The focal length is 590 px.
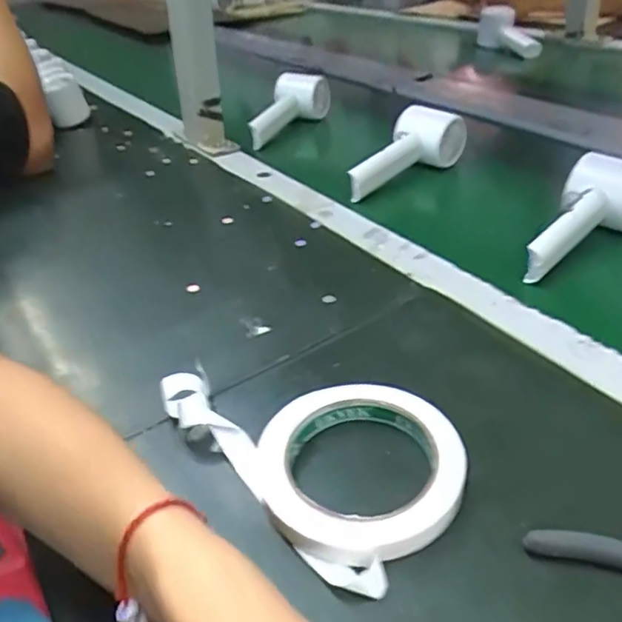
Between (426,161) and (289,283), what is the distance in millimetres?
249

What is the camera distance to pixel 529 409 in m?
0.35

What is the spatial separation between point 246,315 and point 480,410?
182mm

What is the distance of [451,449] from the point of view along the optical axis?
304 millimetres

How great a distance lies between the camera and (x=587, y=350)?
37.9cm

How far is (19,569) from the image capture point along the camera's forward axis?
0.93m

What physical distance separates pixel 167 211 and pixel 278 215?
0.11 metres

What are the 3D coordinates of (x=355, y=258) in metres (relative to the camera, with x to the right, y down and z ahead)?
(0.036, -0.043, 0.486)

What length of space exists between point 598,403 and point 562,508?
0.08 m

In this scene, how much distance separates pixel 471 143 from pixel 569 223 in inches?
8.50

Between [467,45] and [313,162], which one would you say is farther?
[467,45]

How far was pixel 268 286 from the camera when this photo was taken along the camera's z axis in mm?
468

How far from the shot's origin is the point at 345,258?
48.7 centimetres

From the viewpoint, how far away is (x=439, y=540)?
0.28 metres

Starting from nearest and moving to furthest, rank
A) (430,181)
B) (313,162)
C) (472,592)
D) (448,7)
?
(472,592) → (430,181) → (313,162) → (448,7)

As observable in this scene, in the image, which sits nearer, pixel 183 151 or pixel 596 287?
pixel 596 287

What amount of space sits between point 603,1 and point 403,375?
958 millimetres

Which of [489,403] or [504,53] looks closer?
[489,403]

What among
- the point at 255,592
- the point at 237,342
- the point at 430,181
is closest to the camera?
the point at 255,592

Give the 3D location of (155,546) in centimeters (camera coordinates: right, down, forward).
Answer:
(-5.1, 7.8, 19.6)

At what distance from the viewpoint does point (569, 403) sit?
346 millimetres

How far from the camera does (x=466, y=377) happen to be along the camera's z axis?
376 mm

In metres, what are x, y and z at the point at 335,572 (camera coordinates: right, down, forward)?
(0.011, 0.121, 0.274)
